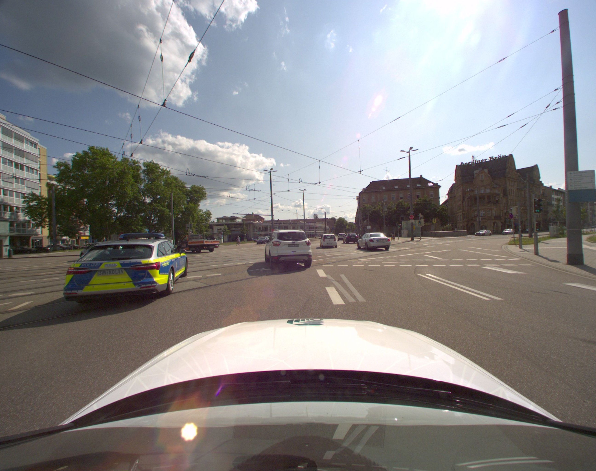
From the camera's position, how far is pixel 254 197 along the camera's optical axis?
78.3 feet

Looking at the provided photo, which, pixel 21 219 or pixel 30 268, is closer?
pixel 30 268

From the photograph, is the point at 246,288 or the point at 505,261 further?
the point at 505,261

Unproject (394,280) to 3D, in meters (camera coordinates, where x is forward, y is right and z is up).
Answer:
(6.98, 2.89, -1.42)

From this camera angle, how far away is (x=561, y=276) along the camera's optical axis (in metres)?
7.22

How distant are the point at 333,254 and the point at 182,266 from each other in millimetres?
10322

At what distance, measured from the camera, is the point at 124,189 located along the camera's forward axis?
43.0m

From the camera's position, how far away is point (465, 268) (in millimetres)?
8884

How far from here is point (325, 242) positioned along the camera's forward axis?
2284 cm

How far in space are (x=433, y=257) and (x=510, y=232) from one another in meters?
63.3

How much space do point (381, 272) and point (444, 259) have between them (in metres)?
5.66

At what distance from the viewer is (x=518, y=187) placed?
79368mm

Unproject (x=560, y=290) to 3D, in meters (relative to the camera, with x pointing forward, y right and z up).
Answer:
(5.56, 6.44, -1.39)

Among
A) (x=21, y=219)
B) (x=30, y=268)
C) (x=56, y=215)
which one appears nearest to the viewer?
(x=30, y=268)

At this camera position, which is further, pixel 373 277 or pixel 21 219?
pixel 21 219

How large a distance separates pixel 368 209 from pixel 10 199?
76.8 m

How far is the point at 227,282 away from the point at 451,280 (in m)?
7.00

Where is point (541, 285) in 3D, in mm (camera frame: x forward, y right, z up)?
(6039, 6488, -1383)

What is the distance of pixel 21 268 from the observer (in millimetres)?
14291

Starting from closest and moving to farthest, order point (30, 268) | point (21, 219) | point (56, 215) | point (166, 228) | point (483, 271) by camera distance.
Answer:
1. point (483, 271)
2. point (30, 268)
3. point (56, 215)
4. point (21, 219)
5. point (166, 228)

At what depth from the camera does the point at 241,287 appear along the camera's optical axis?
641 cm

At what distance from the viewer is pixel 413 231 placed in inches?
2196

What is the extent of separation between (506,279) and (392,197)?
73.6 m
